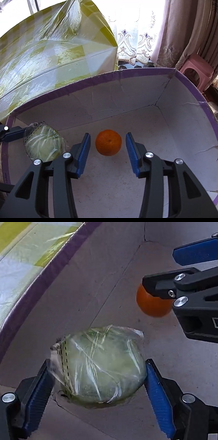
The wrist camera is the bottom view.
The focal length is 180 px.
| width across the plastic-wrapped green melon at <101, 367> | 6 cm |
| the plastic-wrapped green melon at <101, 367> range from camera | 11 cm |
